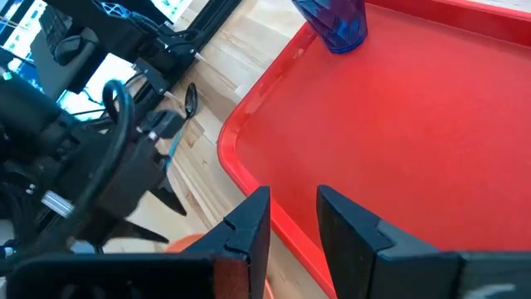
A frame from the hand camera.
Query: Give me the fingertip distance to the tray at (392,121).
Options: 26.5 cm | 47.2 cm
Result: 26.5 cm
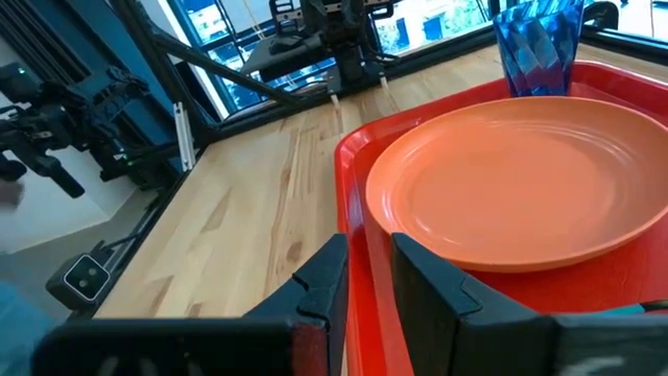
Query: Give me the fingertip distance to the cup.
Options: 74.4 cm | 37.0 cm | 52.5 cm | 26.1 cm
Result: 37.0 cm
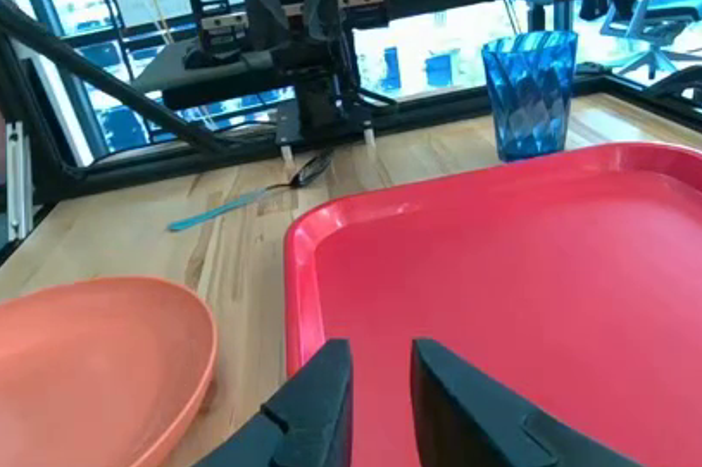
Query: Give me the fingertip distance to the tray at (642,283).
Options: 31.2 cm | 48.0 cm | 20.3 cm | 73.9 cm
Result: 31.2 cm
